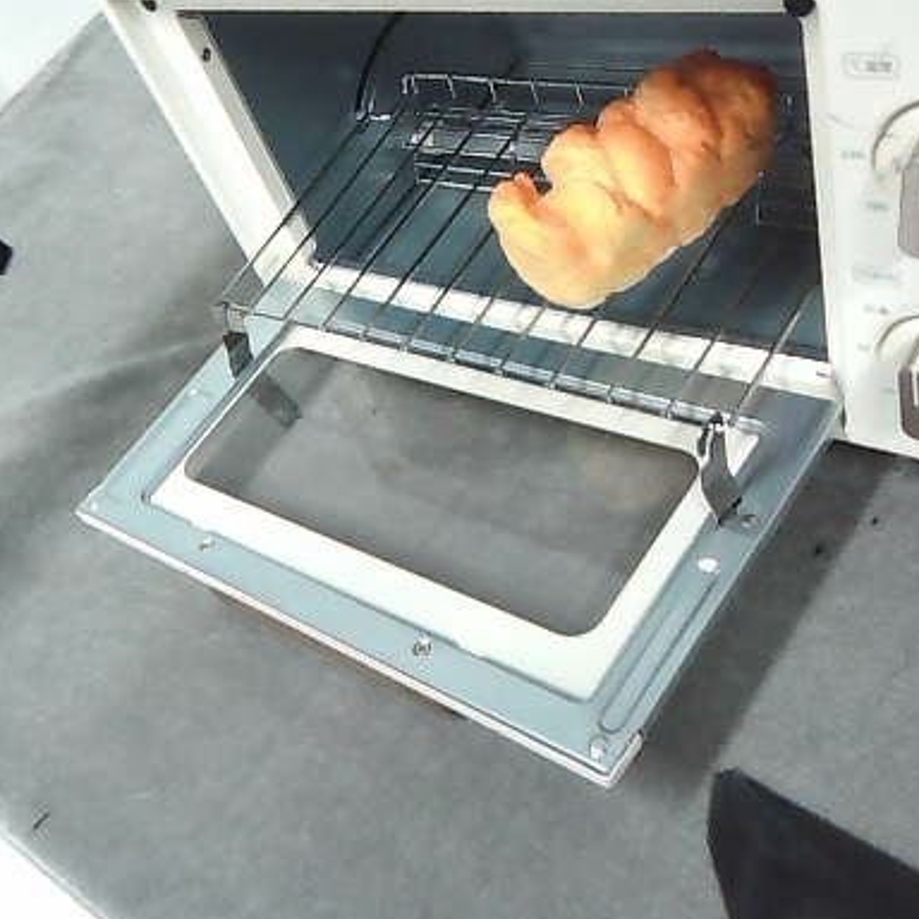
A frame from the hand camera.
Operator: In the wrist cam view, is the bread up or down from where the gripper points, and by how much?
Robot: Up by 0.056 m
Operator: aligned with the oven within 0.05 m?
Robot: No
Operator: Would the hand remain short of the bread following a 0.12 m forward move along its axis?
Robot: Yes
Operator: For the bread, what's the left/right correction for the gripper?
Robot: Right by 0.111 m
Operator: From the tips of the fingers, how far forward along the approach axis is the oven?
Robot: About 0.351 m
